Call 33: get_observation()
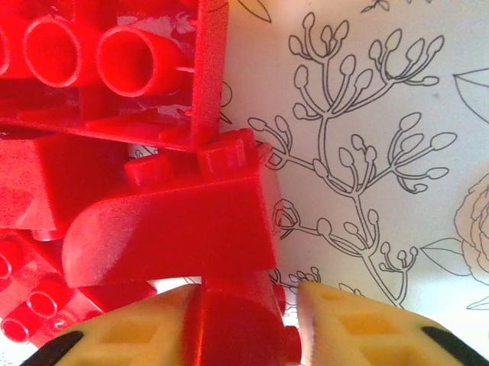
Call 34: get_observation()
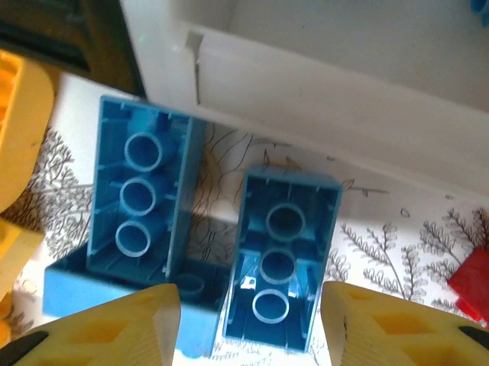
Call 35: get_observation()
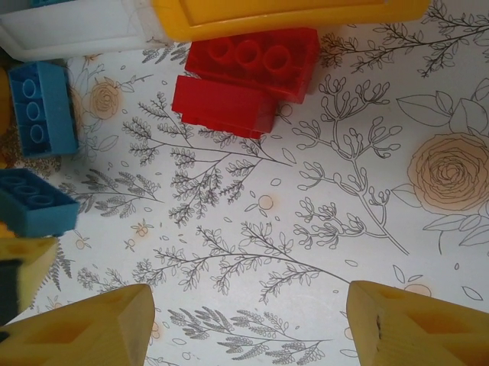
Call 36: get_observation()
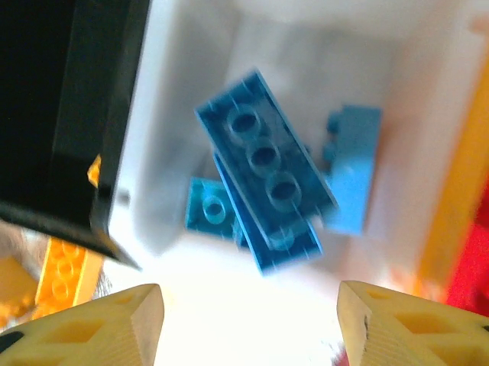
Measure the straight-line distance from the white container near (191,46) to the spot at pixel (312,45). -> It's about 7.8 centimeters.
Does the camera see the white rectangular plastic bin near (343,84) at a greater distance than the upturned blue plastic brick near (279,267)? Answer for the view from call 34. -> No
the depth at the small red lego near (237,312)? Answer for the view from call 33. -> About 6.7 centimeters.
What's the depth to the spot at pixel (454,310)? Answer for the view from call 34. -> Approximately 12.2 centimeters.
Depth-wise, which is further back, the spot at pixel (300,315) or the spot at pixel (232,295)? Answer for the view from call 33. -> That's the spot at pixel (300,315).
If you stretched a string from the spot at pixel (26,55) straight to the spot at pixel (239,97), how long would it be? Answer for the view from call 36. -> It's about 16.5 centimeters.
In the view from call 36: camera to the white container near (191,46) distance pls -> I'd say 14.0 centimeters.
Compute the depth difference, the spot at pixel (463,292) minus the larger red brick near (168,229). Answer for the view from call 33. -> About 2.6 centimeters.
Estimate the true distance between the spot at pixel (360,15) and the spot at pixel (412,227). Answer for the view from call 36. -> ~13.2 centimeters
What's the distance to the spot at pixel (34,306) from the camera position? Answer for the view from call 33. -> It's 8.7 centimeters away.
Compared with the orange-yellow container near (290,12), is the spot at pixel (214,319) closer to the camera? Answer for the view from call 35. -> No
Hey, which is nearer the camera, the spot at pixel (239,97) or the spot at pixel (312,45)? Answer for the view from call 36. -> It's the spot at pixel (239,97).
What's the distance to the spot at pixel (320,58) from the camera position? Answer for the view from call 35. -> Maybe 16.0 centimeters.
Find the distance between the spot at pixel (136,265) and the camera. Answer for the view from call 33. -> The spot at pixel (136,265) sits about 6.3 centimeters away.
